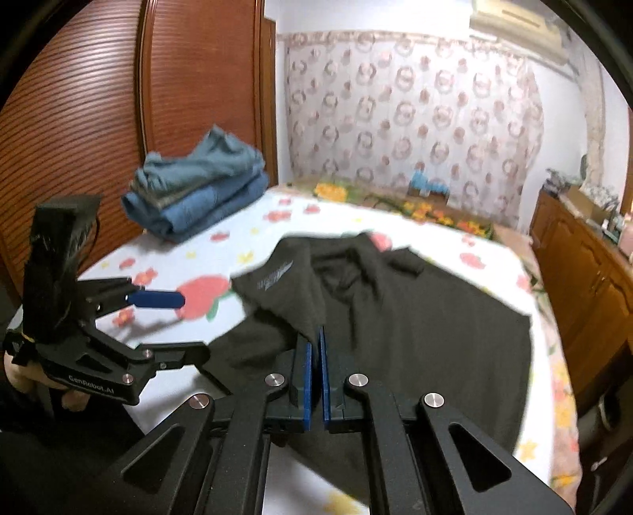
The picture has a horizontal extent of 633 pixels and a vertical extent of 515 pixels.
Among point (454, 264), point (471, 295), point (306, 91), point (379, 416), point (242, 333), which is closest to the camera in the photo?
point (379, 416)

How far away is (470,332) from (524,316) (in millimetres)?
90

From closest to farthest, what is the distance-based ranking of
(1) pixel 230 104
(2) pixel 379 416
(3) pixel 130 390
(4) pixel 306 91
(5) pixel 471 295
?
1. (2) pixel 379 416
2. (3) pixel 130 390
3. (5) pixel 471 295
4. (1) pixel 230 104
5. (4) pixel 306 91

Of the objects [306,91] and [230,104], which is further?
[306,91]

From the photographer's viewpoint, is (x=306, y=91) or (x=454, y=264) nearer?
(x=454, y=264)

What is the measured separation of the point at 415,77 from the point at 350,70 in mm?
506

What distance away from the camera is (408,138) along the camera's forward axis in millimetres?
1566

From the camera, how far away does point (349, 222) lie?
0.388m

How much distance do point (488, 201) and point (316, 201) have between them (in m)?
1.698

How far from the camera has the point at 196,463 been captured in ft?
0.153

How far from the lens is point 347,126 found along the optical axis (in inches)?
68.09

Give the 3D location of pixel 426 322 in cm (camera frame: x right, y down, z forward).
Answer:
(10.7, 4.3, 21.2)

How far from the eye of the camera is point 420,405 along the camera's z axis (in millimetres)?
65

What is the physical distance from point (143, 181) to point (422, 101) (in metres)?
1.877

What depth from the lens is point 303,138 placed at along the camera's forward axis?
195.7 centimetres

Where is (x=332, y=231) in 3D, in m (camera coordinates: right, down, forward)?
(0.031, -0.065, 0.363)

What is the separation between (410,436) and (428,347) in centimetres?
14.1

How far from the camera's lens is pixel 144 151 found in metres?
0.640

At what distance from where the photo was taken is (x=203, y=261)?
30.6cm

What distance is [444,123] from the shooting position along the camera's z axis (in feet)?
4.499

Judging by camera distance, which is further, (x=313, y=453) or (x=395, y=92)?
(x=395, y=92)

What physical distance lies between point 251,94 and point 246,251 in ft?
3.758

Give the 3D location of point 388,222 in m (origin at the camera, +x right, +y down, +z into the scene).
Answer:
(0.127, -0.088, 0.389)
